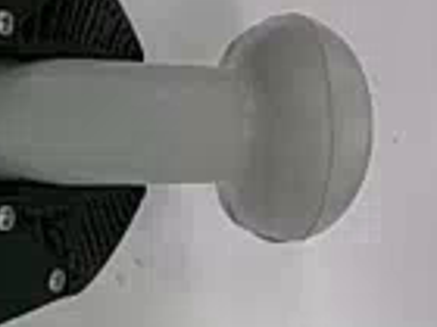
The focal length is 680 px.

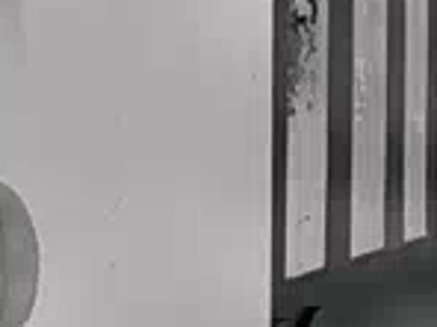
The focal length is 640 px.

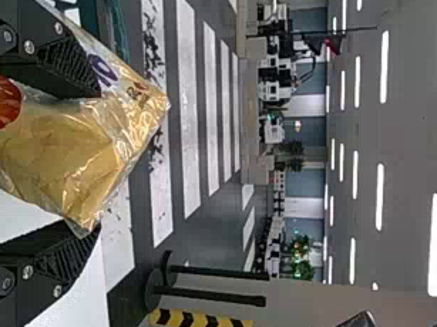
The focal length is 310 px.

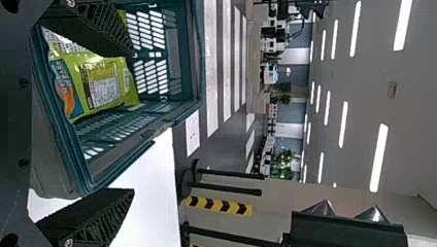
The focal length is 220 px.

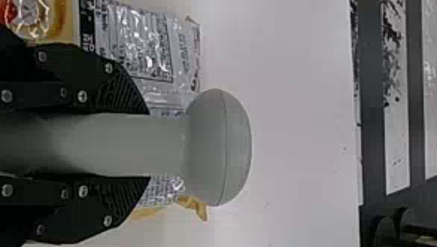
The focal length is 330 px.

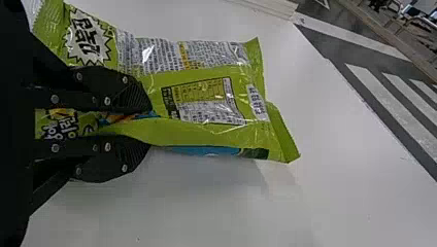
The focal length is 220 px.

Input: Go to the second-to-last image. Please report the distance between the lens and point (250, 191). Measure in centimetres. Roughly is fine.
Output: The estimated depth of point (250, 191) from the camera is 37 centimetres.
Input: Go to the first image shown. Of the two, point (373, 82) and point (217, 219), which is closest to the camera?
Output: Of point (373, 82) and point (217, 219), the lower depth value goes to point (217, 219).
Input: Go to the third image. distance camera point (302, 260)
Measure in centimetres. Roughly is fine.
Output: The range from the camera to point (302, 260) is 996 centimetres.
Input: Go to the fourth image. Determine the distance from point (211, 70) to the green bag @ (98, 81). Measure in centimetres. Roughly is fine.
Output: The 3D distance between point (211, 70) and the green bag @ (98, 81) comes to 312 centimetres.
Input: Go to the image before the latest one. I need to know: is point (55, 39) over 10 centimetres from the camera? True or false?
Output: true
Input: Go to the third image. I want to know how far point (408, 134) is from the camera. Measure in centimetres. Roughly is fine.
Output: Measured from the camera, point (408, 134) is 453 centimetres away.
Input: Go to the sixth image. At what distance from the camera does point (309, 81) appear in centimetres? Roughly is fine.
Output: The distance between the lens and point (309, 81) is 43 centimetres.
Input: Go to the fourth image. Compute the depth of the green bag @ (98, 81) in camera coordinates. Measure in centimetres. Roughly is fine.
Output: Along the camera's viewing axis, the green bag @ (98, 81) is 31 centimetres out.
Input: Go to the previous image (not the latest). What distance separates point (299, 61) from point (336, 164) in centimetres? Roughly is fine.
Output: Going straight from point (299, 61) to point (336, 164) covers 17 centimetres.
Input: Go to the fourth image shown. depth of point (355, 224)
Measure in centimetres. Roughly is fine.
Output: The distance from the camera to point (355, 224) is 152 centimetres.
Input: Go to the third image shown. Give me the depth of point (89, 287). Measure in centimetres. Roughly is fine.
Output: Point (89, 287) sits 50 centimetres from the camera.
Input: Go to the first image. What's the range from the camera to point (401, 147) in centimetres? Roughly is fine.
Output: In camera coordinates, point (401, 147) has a depth of 36 centimetres.
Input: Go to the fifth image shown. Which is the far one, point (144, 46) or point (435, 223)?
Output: Given point (144, 46) and point (435, 223), the farther one from the lens is point (435, 223).
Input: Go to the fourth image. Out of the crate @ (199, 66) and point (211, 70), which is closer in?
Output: The nearer to the camera, of the crate @ (199, 66) and point (211, 70), is the crate @ (199, 66).
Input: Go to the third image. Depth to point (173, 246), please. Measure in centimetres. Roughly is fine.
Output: The depth of point (173, 246) is 289 centimetres.
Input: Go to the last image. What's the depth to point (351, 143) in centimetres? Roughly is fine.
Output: The depth at point (351, 143) is 34 centimetres.
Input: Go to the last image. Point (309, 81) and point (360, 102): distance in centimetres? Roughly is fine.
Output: As the crow flies, point (309, 81) to point (360, 102) is 12 centimetres.
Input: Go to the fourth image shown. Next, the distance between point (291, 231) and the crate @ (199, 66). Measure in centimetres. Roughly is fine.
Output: Point (291, 231) and the crate @ (199, 66) sit about 162 centimetres from each other.
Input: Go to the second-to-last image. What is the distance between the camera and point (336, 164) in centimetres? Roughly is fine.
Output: The image puts point (336, 164) at a depth of 48 centimetres.
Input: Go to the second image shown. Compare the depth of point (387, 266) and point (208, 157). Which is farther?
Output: Checking point (387, 266) against point (208, 157), the farther from the camera turns out to be point (387, 266).
